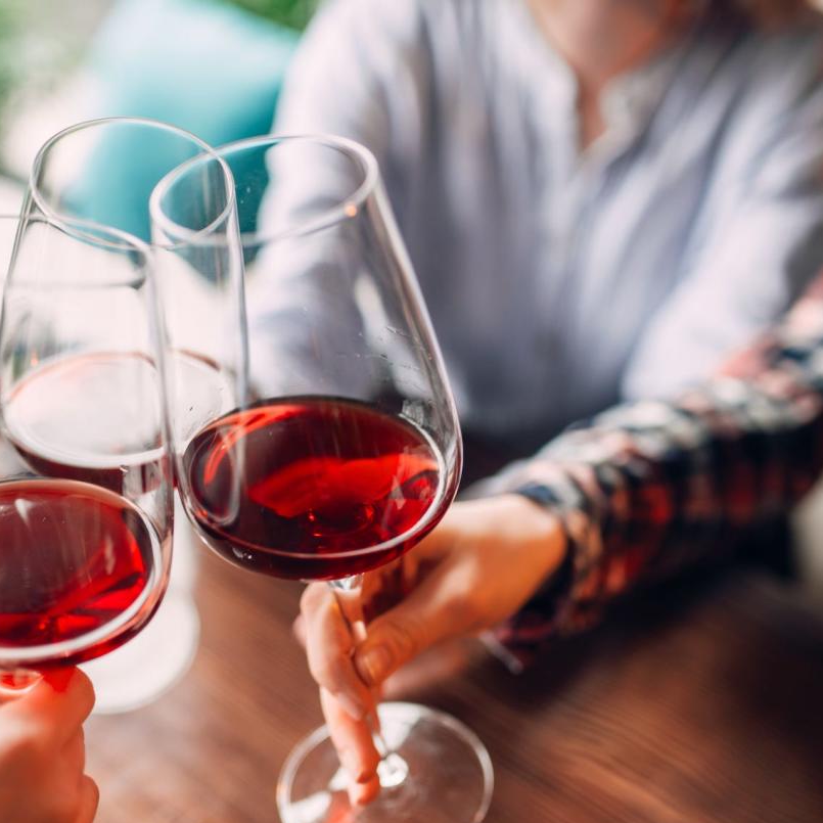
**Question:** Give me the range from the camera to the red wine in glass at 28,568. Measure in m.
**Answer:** 0.508 m

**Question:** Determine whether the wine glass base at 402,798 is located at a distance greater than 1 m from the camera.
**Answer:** No

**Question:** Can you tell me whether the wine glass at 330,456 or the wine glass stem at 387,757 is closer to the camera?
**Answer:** The wine glass

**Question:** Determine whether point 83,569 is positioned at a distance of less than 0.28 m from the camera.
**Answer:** No

